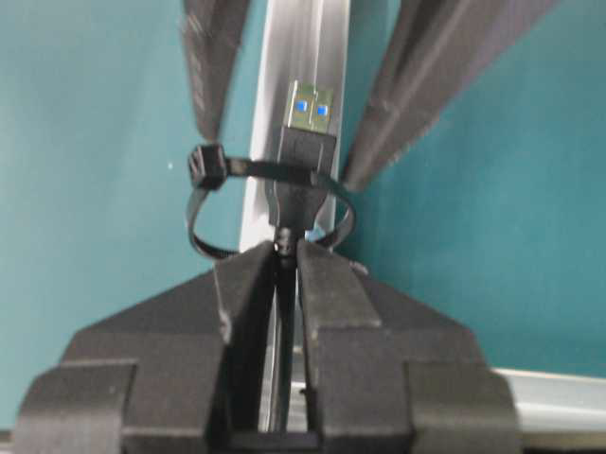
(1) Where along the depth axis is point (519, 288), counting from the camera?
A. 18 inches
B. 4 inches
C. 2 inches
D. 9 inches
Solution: D. 9 inches
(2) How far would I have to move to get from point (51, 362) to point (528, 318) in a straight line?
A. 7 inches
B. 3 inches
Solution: A. 7 inches
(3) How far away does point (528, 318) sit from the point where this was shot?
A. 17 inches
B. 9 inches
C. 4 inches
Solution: B. 9 inches
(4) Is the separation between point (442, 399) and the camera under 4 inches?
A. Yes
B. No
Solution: A. Yes
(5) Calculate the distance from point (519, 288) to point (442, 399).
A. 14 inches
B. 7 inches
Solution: B. 7 inches
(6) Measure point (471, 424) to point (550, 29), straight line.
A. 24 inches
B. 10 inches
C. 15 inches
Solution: B. 10 inches
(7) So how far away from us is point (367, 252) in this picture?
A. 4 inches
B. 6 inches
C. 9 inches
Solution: C. 9 inches
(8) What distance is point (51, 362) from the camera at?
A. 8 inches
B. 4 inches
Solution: A. 8 inches
